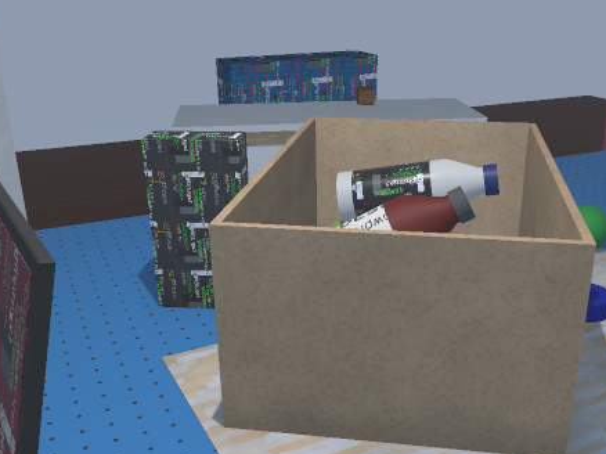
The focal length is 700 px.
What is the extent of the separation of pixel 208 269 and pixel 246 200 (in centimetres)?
19.4

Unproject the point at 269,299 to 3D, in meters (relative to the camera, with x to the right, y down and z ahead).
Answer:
(-0.024, 0.052, 0.506)

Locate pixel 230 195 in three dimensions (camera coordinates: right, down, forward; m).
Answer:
(-0.072, -0.031, 0.705)

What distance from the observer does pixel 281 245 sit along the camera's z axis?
489mm

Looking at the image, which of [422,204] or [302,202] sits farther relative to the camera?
[302,202]

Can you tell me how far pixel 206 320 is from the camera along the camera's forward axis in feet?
2.387

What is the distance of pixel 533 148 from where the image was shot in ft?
2.428

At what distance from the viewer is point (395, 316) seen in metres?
0.490

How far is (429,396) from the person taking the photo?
50.7 centimetres

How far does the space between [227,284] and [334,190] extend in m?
0.376

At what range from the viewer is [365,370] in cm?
51.0

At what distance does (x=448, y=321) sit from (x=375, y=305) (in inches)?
2.06

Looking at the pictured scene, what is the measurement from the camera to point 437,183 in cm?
66.2

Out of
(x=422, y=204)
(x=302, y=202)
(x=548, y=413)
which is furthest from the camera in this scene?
(x=302, y=202)

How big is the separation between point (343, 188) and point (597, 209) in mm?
368

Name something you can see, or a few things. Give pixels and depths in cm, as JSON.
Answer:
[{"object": "bottle", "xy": [411, 180], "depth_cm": 66.9}, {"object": "box", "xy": [188, 206], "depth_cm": 71.5}]

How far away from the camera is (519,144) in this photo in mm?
798
